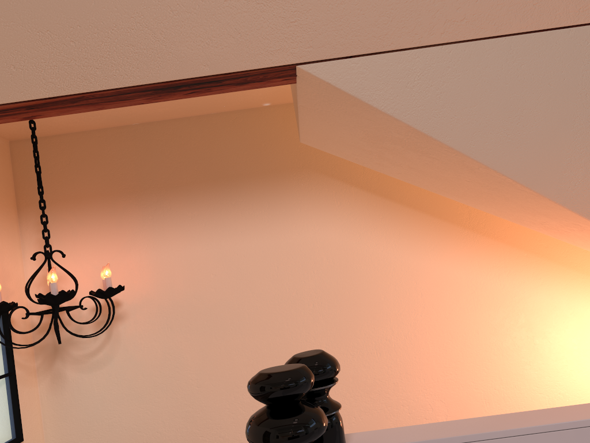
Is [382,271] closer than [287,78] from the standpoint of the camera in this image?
No

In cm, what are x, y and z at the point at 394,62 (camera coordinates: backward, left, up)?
(-133, -26, 47)

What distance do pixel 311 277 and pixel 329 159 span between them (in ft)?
2.03

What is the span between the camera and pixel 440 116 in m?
1.42

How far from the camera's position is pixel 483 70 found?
136 centimetres

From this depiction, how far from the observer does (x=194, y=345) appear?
8.56 feet

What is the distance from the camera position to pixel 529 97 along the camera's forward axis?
4.61ft

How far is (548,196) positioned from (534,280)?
114cm

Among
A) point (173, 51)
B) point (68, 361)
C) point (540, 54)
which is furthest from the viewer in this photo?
point (68, 361)

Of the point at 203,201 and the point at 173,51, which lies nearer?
the point at 173,51

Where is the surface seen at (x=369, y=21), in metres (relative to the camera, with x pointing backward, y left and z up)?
(-1.25, -0.18, 0.54)

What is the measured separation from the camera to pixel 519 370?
2564 millimetres

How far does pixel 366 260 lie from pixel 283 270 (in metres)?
0.43

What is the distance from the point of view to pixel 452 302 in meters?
2.59

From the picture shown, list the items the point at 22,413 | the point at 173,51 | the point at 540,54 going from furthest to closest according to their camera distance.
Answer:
the point at 22,413, the point at 540,54, the point at 173,51

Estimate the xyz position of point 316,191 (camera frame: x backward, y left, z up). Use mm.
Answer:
(-2639, -112, 259)

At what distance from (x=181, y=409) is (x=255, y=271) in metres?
0.80

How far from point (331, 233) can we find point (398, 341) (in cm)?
64

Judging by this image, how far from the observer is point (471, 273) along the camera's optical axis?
8.50 ft

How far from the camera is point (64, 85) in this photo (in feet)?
4.26

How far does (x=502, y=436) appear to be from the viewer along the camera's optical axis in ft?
3.46

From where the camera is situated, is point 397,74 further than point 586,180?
No

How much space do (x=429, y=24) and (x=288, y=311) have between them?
1649mm
